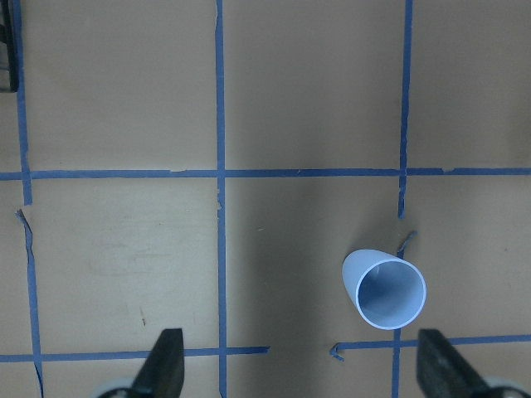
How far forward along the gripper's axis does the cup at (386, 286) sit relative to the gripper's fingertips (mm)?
331 mm.

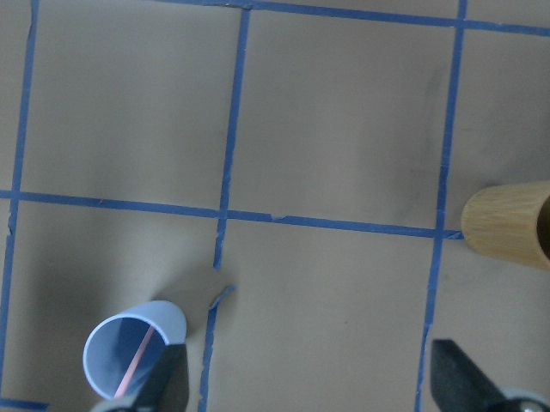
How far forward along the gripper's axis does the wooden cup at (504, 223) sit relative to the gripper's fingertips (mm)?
205 mm.

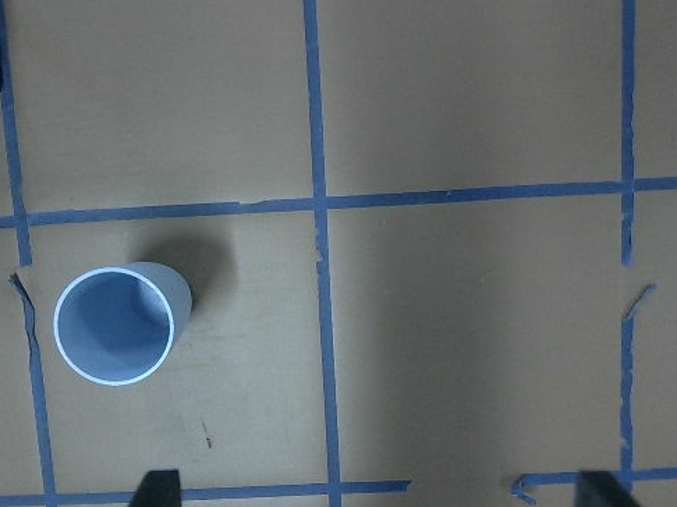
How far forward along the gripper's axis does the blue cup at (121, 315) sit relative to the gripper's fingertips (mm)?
324 mm.

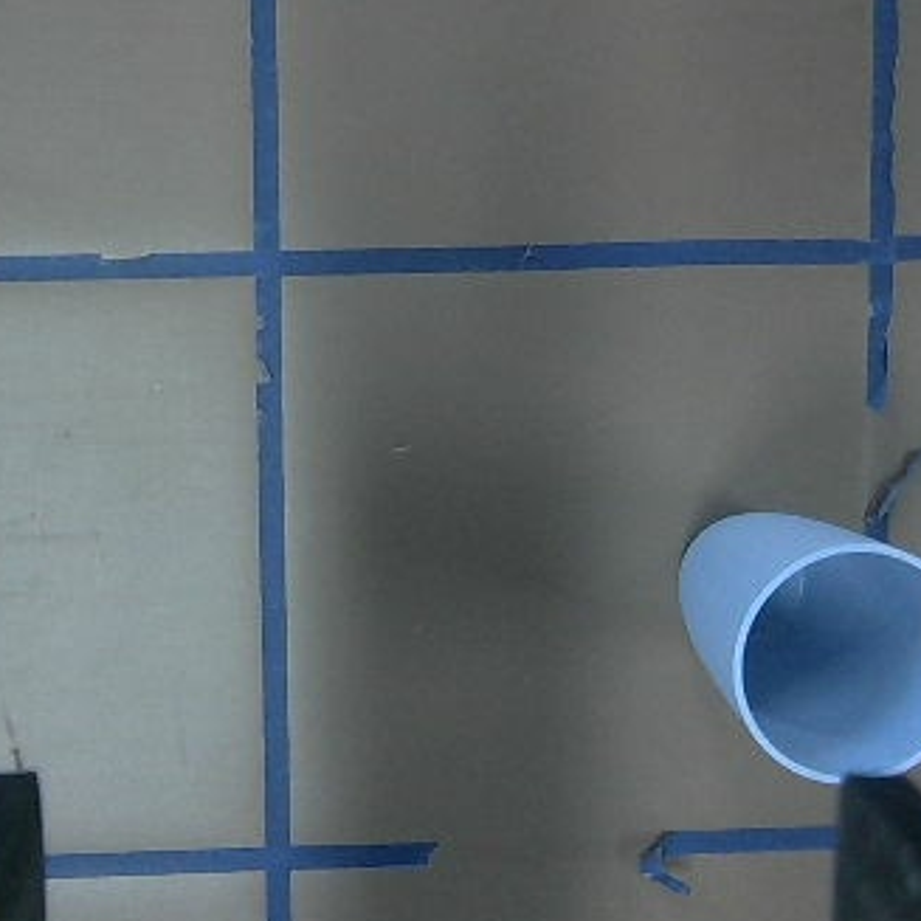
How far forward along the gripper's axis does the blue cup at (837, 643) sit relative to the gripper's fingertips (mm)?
324 mm.

